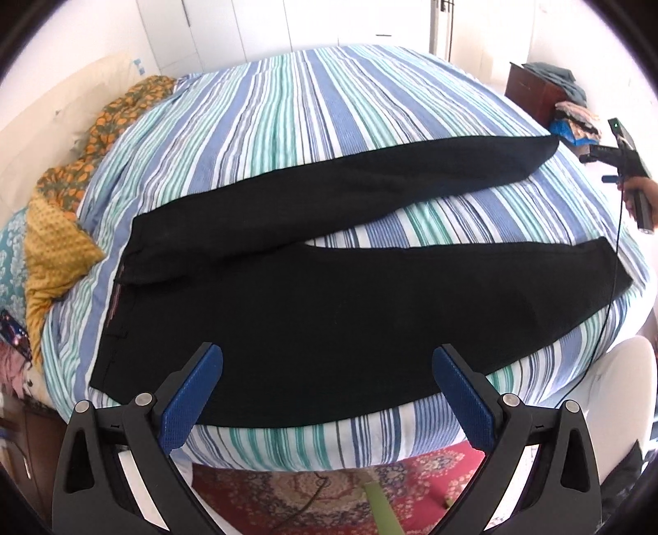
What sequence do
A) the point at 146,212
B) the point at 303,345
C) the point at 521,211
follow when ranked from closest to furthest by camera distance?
the point at 303,345 < the point at 521,211 < the point at 146,212

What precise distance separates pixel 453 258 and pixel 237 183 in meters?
0.37

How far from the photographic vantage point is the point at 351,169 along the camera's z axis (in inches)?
15.65

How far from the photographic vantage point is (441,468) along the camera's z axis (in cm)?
50.3

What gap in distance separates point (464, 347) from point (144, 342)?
15.09 inches

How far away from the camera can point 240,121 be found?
0.57 meters

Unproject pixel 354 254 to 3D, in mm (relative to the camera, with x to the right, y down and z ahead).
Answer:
(33, -24, 308)

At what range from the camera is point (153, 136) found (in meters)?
0.60

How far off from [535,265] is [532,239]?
0.224ft

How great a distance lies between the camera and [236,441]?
0.20 m

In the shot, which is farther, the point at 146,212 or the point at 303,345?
the point at 146,212

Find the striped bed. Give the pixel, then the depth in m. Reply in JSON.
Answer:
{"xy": [313, 124], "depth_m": 0.505}

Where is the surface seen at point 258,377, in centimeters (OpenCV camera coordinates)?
(-6.8, 10.4, 23.4)

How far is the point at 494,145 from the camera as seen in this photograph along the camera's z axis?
39.6 cm

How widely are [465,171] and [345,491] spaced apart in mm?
808

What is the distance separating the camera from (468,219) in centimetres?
33.8

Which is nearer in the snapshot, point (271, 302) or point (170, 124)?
point (271, 302)

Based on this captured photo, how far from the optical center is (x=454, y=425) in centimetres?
20.1

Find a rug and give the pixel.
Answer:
(313, 494)
